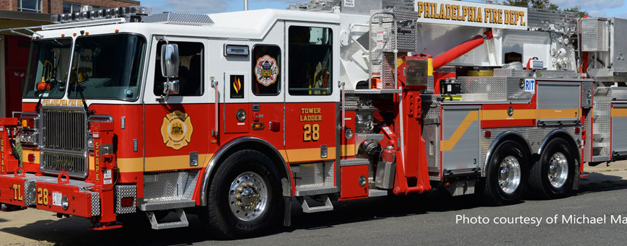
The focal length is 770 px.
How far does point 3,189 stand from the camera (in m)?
8.89

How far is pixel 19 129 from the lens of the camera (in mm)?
9328

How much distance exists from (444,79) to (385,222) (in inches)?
109

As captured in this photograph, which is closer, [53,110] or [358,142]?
[53,110]

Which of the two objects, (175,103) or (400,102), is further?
(400,102)

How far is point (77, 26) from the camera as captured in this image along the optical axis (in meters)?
9.11

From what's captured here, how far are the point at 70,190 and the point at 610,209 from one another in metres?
7.79

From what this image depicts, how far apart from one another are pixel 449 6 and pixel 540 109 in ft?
7.51

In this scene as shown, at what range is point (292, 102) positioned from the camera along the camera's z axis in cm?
954

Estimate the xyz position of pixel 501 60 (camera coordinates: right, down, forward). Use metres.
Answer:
(3.36, -1.12, 13.62)

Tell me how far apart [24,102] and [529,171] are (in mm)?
7982

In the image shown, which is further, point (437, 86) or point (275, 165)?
point (437, 86)

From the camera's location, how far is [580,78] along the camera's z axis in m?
13.5

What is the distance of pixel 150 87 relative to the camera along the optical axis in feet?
27.2

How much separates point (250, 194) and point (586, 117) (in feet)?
23.5

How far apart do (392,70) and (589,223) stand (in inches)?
134

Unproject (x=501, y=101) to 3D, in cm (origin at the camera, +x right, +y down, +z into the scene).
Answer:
(298, -34, 1208)

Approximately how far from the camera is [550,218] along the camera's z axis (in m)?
10.7

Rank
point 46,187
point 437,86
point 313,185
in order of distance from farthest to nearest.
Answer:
1. point 437,86
2. point 313,185
3. point 46,187

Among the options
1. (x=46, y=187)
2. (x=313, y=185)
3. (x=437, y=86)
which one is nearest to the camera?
(x=46, y=187)

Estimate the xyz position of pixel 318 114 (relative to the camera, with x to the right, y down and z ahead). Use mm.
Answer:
(65, -111, 9844)

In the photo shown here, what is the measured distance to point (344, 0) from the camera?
10930mm

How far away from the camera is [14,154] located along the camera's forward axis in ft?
30.2
